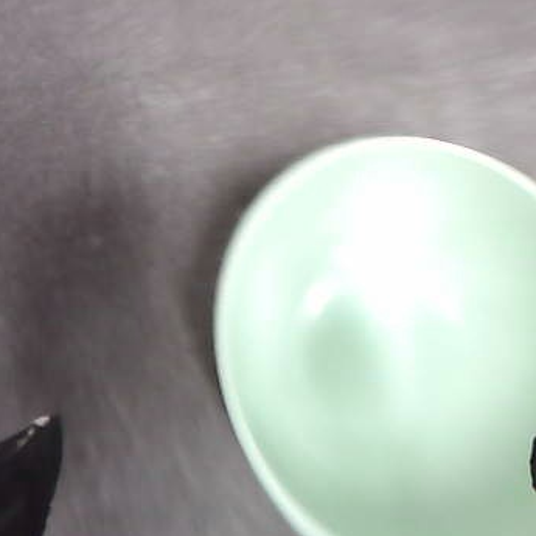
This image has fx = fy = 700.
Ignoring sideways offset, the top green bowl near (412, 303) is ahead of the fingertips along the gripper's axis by 13.7cm.
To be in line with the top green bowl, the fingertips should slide 4.2cm to the right.
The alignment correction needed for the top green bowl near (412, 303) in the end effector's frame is 4.2cm to the right and 2.5cm down.
